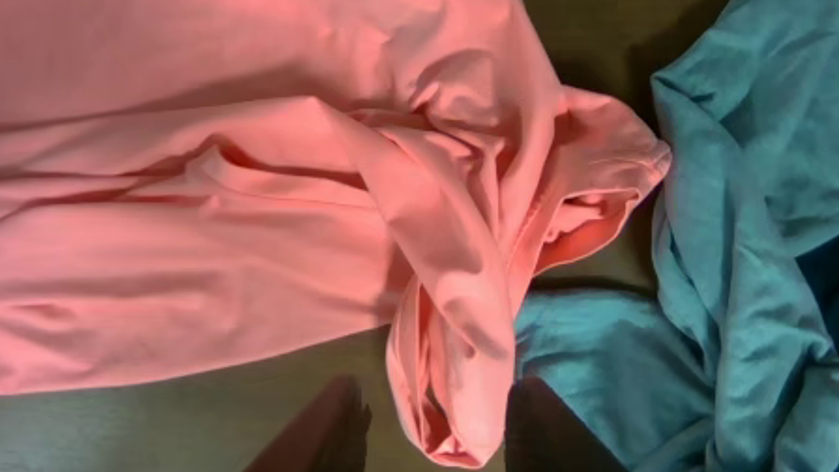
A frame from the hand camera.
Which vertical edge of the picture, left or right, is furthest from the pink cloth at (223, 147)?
right
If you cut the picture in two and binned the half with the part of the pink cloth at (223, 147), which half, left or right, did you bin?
left
